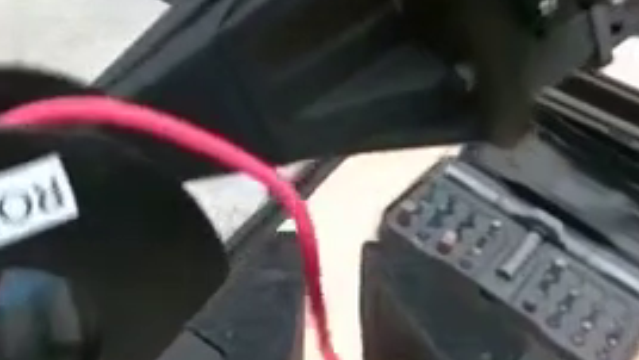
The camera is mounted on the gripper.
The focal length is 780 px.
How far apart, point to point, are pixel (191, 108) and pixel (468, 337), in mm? About 67 mm apart.
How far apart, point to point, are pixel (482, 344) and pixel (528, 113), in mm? About 65 mm apart.
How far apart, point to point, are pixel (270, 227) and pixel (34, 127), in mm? About 379 mm apart.
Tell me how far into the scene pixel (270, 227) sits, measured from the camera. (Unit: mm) Around 477 mm.
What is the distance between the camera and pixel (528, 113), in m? It's 0.131 m away.
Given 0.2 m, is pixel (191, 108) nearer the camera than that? Yep.
